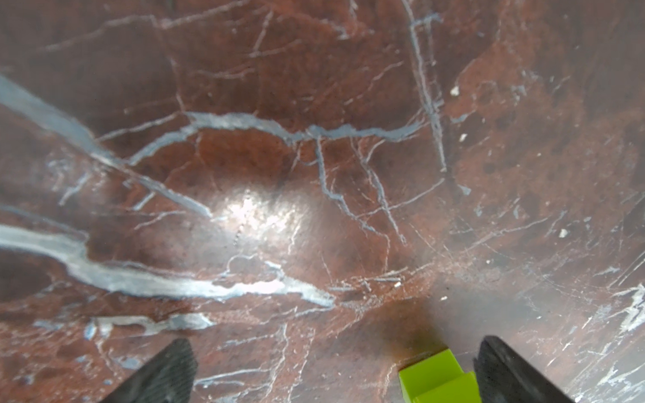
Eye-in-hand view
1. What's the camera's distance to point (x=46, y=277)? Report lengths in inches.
Somewhere near 3.3 inches.
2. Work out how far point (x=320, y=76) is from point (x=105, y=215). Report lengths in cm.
approx 6.5 centimetres
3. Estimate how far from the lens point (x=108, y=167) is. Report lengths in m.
It's about 0.073 metres away.
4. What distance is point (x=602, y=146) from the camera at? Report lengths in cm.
Approximately 11.1 centimetres.
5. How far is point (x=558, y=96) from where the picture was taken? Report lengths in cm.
Its depth is about 9.3 centimetres.
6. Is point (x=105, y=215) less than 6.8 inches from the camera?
yep
